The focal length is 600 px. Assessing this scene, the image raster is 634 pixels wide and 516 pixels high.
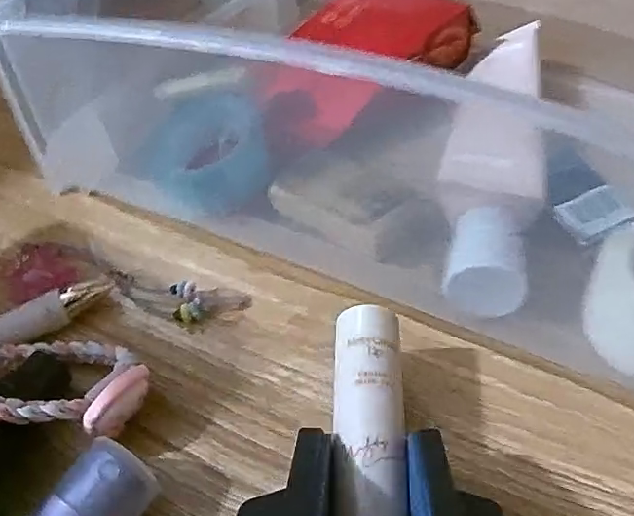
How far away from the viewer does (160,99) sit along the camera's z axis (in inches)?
5.87

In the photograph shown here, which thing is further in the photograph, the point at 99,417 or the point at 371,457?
the point at 99,417

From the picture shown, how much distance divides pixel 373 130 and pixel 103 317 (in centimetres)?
10.3

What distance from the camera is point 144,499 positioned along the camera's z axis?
0.409 feet

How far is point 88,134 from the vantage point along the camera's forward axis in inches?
7.15

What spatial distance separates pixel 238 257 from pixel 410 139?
0.275 feet

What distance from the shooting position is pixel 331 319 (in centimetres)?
16.6

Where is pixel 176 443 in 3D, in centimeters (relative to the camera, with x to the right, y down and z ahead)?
(-3.6, 4.6, 14.4)

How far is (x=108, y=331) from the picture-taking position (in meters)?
0.17

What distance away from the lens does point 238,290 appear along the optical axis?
17.6cm

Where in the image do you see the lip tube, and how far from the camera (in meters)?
[368,435], 0.112 meters

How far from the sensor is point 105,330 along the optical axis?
17.1cm

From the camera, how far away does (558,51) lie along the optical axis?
23.8 centimetres

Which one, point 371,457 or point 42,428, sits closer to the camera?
point 371,457

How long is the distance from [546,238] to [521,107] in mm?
31

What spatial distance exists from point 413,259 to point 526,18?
0.15m

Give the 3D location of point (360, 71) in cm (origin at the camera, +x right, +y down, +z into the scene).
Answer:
(0.8, -3.5, 11.0)

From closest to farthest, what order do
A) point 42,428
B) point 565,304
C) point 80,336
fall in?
point 565,304 < point 42,428 < point 80,336

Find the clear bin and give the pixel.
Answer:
[568, 113]
